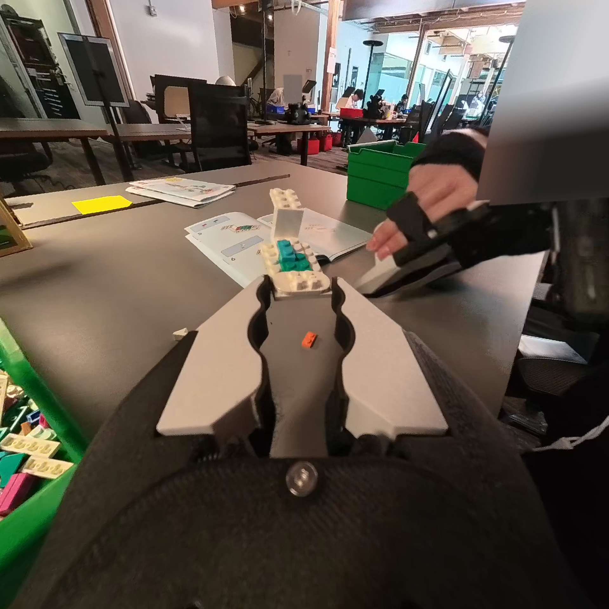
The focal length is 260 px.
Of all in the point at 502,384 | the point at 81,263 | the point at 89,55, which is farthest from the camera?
the point at 89,55

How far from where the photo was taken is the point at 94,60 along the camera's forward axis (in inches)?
57.36

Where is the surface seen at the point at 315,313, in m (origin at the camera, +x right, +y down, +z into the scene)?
(0.011, 0.009, 0.263)

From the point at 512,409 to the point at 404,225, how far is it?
1.372ft

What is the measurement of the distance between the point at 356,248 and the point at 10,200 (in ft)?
1.989

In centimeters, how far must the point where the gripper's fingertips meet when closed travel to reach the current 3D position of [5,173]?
305.0

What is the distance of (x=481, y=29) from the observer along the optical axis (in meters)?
4.910

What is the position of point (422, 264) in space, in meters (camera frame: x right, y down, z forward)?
(0.103, -0.035, 0.223)

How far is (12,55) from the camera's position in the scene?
3779 millimetres

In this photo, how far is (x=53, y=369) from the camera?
0.194m

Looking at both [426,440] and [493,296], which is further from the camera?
[493,296]

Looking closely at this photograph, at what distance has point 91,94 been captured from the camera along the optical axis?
1532 millimetres

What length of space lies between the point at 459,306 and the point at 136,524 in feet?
1.048

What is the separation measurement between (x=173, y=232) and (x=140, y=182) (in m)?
0.251

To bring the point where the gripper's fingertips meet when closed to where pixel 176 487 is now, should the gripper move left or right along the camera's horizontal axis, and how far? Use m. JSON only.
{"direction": "left", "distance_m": 0.025}

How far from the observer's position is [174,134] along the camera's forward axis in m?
2.029

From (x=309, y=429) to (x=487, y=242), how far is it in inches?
7.74

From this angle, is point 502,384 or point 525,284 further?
point 525,284

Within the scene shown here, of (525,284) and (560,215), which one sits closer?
(560,215)

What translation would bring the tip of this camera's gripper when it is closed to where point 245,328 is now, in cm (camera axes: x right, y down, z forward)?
(-2.2, 2.4, -5.8)

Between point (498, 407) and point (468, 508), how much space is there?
0.625 feet

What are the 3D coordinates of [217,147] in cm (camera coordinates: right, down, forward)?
(-67.8, -123.0, 199.6)

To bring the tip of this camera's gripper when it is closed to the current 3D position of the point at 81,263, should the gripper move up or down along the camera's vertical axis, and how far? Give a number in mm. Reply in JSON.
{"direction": "up", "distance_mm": 35}

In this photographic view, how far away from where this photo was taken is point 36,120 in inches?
74.70

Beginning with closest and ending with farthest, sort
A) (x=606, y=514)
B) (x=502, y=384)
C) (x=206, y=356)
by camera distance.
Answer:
(x=206, y=356) < (x=606, y=514) < (x=502, y=384)

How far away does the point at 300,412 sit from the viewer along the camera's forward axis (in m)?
0.180

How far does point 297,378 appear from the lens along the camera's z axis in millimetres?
202
